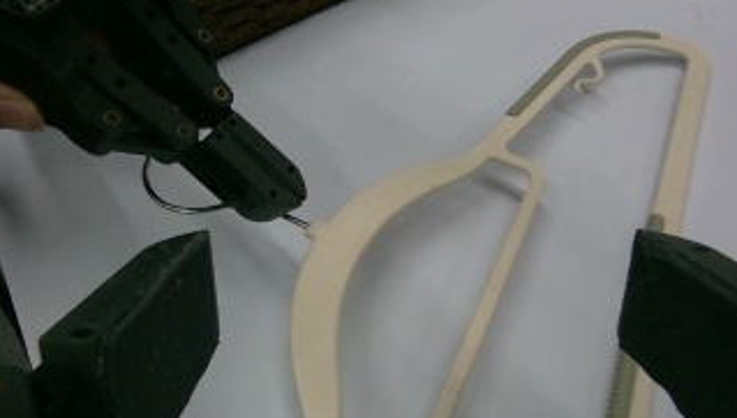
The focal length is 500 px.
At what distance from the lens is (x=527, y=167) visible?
0.778 ft

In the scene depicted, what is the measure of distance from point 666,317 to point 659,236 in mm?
15

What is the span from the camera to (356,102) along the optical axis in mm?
292

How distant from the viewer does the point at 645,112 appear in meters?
0.256

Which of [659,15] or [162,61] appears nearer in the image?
[162,61]

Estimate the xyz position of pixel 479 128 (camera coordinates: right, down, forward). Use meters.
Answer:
(0.058, -0.042, 0.264)

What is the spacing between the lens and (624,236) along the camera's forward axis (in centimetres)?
20.6

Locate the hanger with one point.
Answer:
[347, 259]

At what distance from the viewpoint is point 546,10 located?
33.7 cm

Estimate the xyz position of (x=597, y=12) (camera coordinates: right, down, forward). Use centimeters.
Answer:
(14.9, -12.8, 32.7)

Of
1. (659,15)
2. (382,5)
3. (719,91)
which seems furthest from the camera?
(382,5)

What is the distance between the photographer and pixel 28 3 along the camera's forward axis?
0.143 metres

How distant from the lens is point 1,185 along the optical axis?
280mm

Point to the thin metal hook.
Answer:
(296, 222)

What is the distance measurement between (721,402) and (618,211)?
0.153m

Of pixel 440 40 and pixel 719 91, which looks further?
pixel 440 40

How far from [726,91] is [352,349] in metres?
0.235

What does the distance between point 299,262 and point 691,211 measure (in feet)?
0.554

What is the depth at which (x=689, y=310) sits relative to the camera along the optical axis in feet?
0.262
